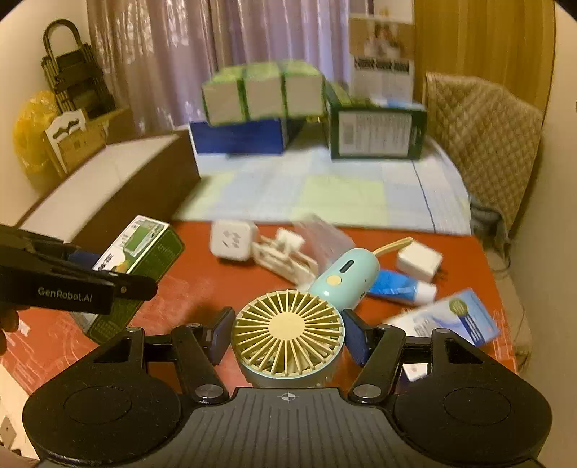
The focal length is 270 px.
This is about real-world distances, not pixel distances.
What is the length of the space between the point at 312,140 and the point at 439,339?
2.022ft

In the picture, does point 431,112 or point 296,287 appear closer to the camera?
point 296,287

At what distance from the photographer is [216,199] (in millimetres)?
466

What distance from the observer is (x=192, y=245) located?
390 mm

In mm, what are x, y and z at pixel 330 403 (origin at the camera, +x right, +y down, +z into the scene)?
(9, 36, 53)

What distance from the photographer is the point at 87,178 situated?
44.8 centimetres

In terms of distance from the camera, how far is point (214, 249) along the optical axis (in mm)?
346

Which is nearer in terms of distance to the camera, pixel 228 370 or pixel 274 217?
pixel 228 370

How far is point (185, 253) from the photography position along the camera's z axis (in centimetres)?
37.7

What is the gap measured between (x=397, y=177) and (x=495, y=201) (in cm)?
48.0

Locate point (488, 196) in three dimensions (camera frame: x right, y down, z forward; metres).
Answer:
(0.622, -0.159, 0.660)

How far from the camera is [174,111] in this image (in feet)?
5.120

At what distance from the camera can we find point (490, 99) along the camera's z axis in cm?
49.2

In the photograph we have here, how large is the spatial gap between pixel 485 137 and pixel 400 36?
410 mm

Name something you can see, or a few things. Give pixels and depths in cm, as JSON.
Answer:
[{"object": "handheld fan", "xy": [288, 332], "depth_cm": 12.1}, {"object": "plug adapter", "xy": [233, 239], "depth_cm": 33.9}]

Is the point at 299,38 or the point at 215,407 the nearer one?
the point at 215,407

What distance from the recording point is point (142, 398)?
0.048 meters

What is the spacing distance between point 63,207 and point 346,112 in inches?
23.38
